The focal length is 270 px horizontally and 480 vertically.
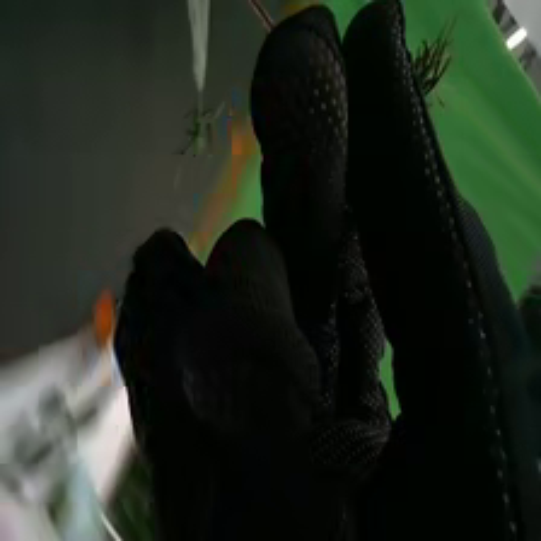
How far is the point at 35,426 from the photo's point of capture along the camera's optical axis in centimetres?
18.0

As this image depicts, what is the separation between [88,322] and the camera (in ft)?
0.619

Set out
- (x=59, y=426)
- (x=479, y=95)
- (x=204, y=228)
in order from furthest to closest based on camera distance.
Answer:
1. (x=479, y=95)
2. (x=204, y=228)
3. (x=59, y=426)

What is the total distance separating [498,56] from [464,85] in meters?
0.132

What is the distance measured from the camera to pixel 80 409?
0.743ft

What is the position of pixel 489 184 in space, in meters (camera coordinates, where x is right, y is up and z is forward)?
(0.903, 0.197, 1.130)

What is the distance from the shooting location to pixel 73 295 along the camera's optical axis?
0.167 meters

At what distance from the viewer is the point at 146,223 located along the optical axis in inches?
8.02

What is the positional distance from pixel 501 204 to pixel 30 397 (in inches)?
58.29

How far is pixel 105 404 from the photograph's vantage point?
0.874ft

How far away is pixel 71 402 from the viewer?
0.682 ft

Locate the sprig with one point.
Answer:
[199,129]

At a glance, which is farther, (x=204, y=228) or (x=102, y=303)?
(x=204, y=228)

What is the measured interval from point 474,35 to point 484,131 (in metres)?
0.223

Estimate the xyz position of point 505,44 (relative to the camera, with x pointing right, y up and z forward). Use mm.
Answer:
(932, 505, 1085)

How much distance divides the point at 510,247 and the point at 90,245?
1.493m

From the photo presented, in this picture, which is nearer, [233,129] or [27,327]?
[27,327]

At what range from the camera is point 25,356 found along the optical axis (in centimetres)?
15.1
